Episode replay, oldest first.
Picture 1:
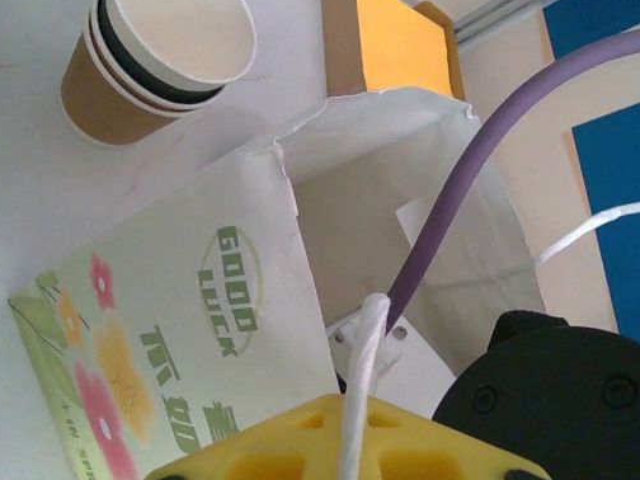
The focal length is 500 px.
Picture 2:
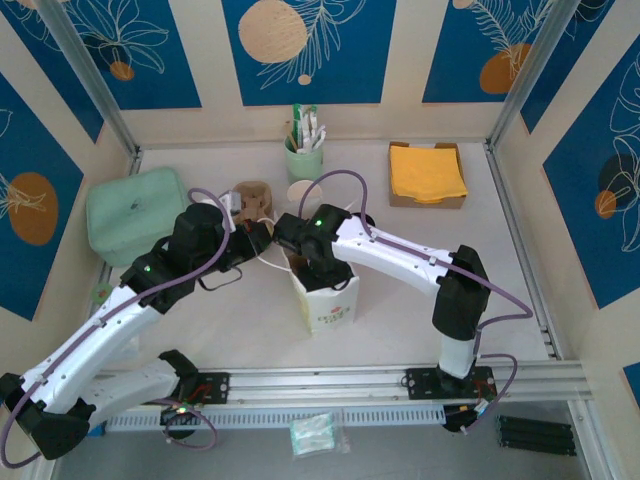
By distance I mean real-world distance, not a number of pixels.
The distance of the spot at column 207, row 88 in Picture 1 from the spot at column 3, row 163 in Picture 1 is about 14.5 cm.
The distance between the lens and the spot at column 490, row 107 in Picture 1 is 84.4 cm.
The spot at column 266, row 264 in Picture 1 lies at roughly 13.2 cm from the camera.
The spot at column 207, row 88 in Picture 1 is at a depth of 28.4 cm.
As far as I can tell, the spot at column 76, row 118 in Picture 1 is 34.1 cm from the camera.
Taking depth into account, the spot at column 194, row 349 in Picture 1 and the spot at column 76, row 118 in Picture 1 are 24.7 cm apart.
